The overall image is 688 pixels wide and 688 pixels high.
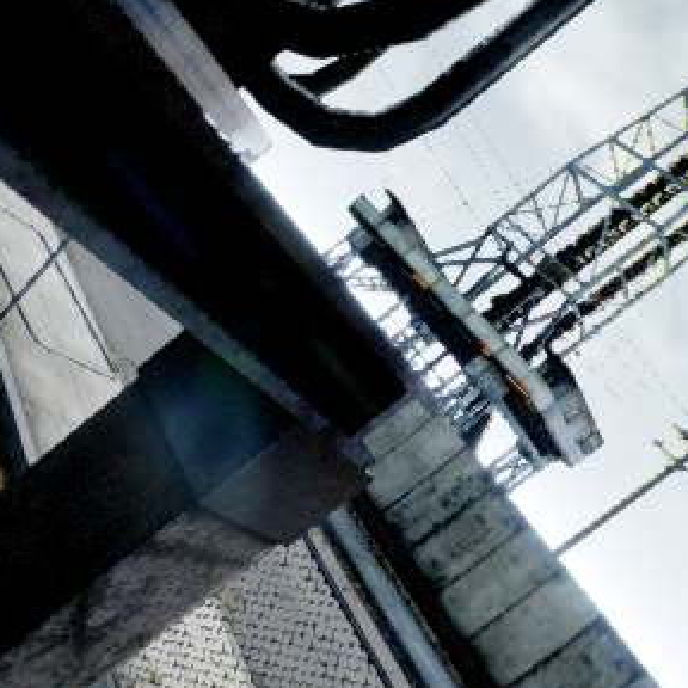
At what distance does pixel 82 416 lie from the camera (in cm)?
953

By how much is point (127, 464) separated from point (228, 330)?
470 mm

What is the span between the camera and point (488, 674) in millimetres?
17979

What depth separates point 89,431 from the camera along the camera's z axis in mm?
1448

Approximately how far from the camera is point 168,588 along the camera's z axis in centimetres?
143

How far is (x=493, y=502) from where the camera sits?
19.6 m

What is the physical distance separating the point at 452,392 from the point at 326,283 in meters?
31.5

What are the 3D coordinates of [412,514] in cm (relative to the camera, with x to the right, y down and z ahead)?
(164, 434, 2022)

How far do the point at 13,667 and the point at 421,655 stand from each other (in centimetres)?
1645

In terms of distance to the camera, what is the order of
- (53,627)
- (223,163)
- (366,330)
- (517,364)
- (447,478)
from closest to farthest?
(223,163)
(366,330)
(53,627)
(447,478)
(517,364)

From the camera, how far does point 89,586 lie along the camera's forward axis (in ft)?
4.25

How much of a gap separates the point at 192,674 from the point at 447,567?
12391mm

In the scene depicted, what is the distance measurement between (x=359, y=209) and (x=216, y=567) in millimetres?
35992

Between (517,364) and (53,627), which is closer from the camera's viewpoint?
(53,627)

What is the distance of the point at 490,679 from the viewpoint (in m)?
17.9

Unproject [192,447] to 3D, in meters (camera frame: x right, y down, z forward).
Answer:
(-0.27, 0.18, 1.32)

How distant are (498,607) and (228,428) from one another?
60.8ft

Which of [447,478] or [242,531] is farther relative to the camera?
[447,478]

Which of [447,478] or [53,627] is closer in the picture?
[53,627]

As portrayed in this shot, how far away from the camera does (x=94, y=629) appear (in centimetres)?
140

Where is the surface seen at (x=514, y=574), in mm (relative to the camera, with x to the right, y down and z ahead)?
(3854, 5312, 18671)

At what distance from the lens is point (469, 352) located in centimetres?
3333

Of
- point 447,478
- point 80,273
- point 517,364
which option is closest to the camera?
point 80,273
